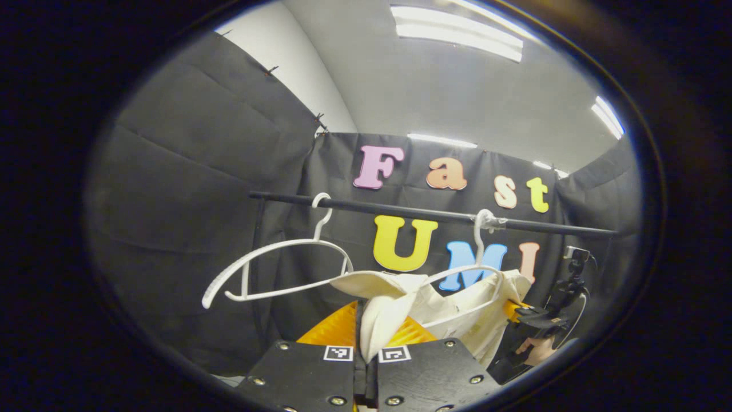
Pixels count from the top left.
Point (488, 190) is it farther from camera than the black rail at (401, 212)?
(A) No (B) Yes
(B) Yes
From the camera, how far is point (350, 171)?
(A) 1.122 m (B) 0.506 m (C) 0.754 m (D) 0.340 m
(A) 1.122 m
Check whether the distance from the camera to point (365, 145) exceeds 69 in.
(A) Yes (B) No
(B) No
